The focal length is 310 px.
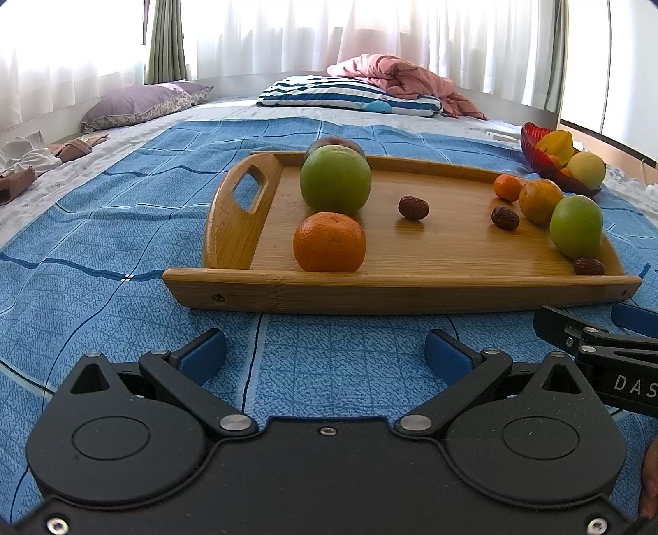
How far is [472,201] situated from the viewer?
1.016ft

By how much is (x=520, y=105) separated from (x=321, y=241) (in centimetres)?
197.3

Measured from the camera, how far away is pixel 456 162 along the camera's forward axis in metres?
0.464

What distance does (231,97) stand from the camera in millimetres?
1419

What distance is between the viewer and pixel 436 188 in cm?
33.1

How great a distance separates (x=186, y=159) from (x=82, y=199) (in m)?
0.158

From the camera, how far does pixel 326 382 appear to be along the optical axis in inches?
5.13

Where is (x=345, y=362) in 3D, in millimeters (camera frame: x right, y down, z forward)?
(8, 49, 140)

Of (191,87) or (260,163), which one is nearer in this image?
(260,163)

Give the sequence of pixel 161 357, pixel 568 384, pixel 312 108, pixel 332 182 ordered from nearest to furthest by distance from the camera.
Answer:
pixel 568 384 < pixel 161 357 < pixel 332 182 < pixel 312 108

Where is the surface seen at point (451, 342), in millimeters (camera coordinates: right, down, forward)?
(52, 35, 119)

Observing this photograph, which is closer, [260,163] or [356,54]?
[260,163]

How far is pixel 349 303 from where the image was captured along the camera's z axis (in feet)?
0.533

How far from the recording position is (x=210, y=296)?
0.520ft

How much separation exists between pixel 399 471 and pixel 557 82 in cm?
215.5

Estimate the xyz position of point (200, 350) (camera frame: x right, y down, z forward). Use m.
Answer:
(-0.050, 0.036, 0.111)

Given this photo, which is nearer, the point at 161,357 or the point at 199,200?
the point at 161,357

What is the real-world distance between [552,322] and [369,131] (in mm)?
552

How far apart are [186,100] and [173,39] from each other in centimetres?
43.4

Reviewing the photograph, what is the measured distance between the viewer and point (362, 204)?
0.246 m

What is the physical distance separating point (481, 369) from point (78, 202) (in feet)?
1.368

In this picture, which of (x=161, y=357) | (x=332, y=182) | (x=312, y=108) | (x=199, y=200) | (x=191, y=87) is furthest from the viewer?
(x=191, y=87)

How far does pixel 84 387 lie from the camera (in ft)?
0.213
